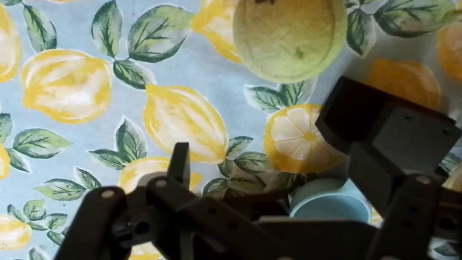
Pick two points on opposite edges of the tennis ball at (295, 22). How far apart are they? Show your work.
True size ≈ 6.3 cm
Endpoints: (233, 39), (345, 10)
Size in the image = √((345 - 233)² + (39 - 10)²) = 116 px
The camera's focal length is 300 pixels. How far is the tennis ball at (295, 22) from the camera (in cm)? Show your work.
Depth = focal length · true size / size in the image = 300 · 6.3 / 116 = 16.3 cm
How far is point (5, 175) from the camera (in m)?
0.32
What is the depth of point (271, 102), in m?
0.25
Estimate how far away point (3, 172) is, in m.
0.31
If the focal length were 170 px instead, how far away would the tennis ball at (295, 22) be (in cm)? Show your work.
Depth = focal length · true size / size in the image = 170 · 6.3 / 116 = 9.2 cm
